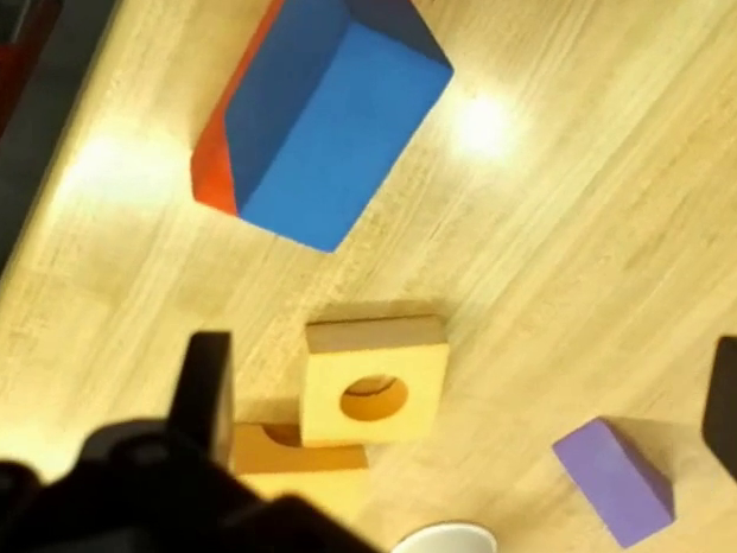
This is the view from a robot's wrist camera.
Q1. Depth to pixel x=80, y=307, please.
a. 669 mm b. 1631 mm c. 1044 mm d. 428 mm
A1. d

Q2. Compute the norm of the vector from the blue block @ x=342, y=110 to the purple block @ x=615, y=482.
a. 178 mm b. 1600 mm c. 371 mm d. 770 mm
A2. c

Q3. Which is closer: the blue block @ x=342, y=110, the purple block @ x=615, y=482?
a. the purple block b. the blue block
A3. b

